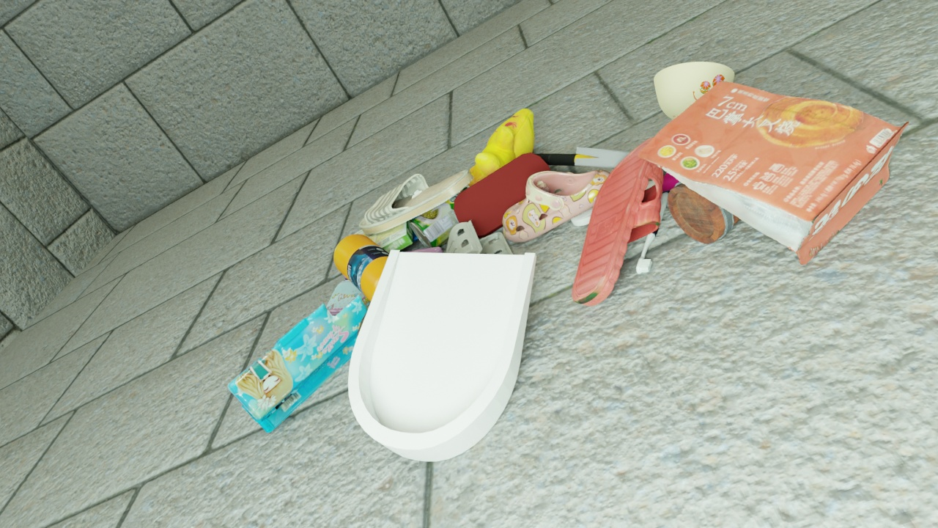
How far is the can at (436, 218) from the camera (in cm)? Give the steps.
Edge pixels: (409, 224), (457, 196)
Physical size parallel to the image plane ≈ 9.8 cm
Size in the image = √((457 - 409)² + (224 - 196)²) = 56 px
Focal length ≈ 670 px
Depth = focal length · physical size / size in the image = 670 · 9.8 / 56 = 117.3 cm
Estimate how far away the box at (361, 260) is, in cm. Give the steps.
Edge pixels: (332, 316), (429, 247)
Physical size parallel to the image plane ≈ 20.3 cm
Size in the image = √((429 - 332)² + (316 - 247)²) = 119 px
Depth = focal length · physical size / size in the image = 670 · 20.3 / 119 = 114.3 cm
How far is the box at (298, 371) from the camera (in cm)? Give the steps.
Edge pixels: (246, 411), (365, 305)
Physical size parallel to the image plane ≈ 23.8 cm
Size in the image = √((365 - 246)² + (411 - 305)²) = 159 px
Depth = focal length · physical size / size in the image = 670 · 23.8 / 159 = 100.3 cm
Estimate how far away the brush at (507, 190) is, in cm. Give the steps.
Edge pixels: (459, 222), (546, 162)
Physical size parallel to the image plane ≈ 17.5 cm
Size in the image = √((546 - 459)² + (222 - 162)²) = 106 px
Depth = focal length · physical size / size in the image = 670 · 17.5 / 106 = 110.6 cm
